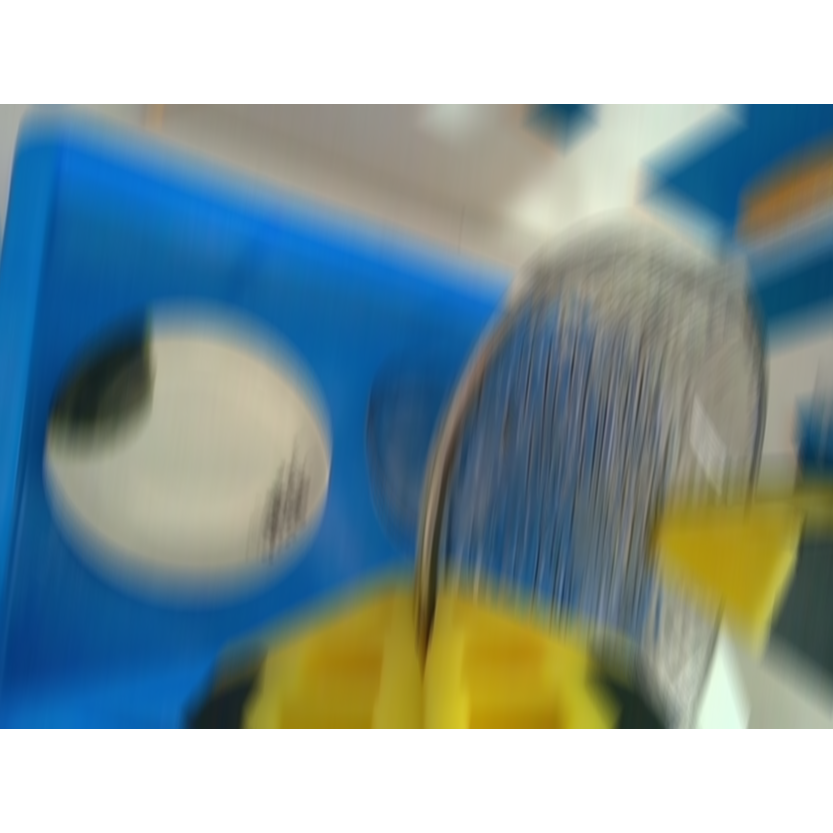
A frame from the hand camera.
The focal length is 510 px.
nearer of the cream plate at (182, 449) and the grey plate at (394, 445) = The cream plate
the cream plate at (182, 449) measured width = 151 millimetres
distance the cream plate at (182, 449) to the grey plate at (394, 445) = 146 millimetres
